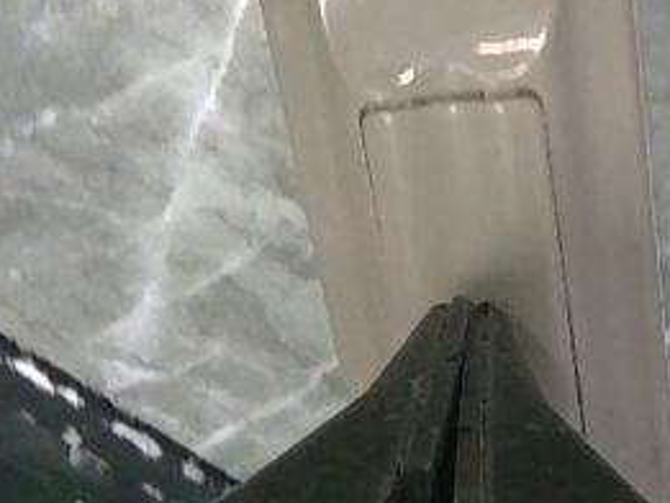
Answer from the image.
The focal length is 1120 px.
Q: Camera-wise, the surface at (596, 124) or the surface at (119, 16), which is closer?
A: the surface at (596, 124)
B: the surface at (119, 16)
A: A: the surface at (596, 124)
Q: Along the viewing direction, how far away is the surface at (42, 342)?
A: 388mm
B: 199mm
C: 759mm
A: B: 199mm
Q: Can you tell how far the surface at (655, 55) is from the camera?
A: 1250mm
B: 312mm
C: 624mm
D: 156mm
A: D: 156mm
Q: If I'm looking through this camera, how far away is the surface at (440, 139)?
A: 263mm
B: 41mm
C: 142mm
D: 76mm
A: C: 142mm
